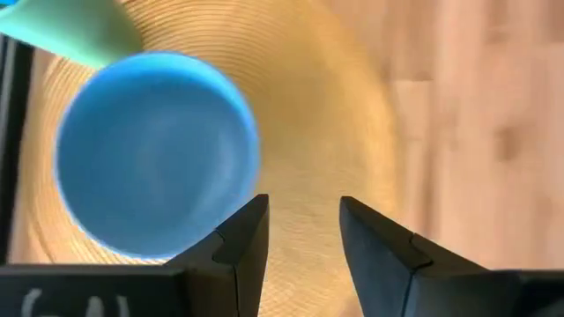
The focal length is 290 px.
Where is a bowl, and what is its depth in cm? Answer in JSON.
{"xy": [154, 154], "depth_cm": 25.1}
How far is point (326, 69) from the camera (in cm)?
26.0
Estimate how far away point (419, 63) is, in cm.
26.1
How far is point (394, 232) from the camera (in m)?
0.076
